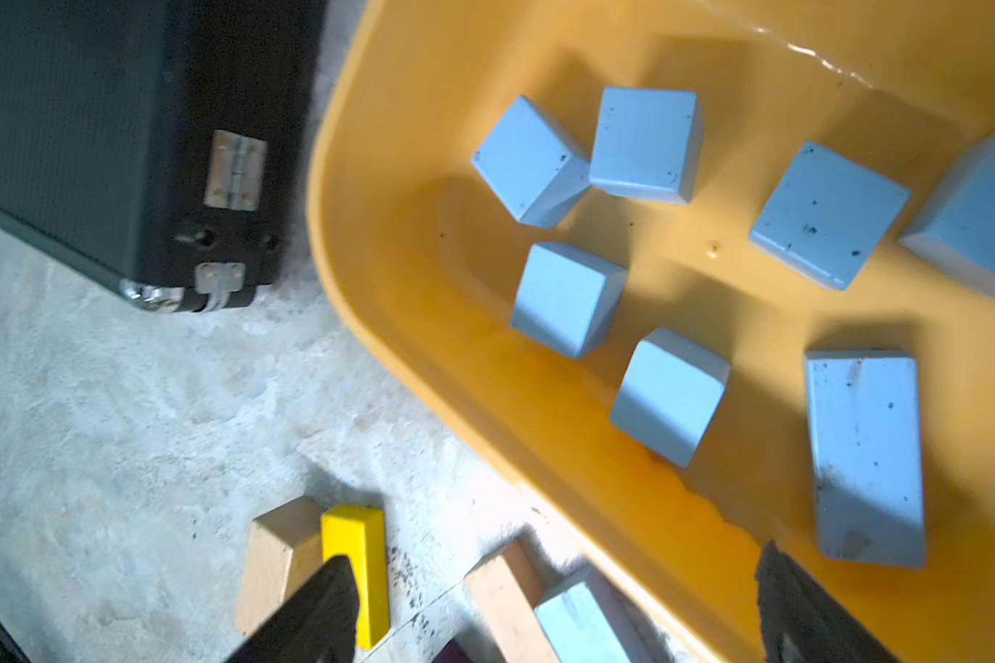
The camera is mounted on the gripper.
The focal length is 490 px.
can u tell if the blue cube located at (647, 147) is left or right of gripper Right.
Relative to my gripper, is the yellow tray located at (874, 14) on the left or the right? Right.
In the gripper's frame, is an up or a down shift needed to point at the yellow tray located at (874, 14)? Up.
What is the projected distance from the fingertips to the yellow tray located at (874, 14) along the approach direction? About 0.096 meters.
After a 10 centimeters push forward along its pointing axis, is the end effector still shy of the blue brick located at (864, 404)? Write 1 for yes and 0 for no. 0
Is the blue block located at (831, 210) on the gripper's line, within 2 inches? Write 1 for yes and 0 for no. 0
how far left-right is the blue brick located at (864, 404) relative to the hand 0.095 meters right.
